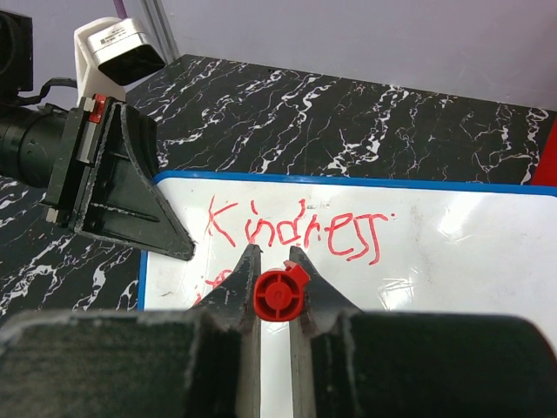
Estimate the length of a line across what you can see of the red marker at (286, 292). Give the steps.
True span ~ 1.4 cm
Endpoints: (255, 286), (304, 296)
Span in pixels = sqrt((304 - 255)**2 + (296 - 286)**2) = 50 px
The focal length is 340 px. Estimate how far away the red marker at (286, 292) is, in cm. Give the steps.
Depth = focal length * true span / span in pixels = 340 * 1.4 / 50 = 9.5 cm
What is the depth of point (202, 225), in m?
0.258
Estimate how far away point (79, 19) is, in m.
0.615
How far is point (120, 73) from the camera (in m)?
0.257
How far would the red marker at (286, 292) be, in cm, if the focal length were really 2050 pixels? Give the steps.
Depth = focal length * true span / span in pixels = 2050 * 1.4 / 50 = 57.4 cm
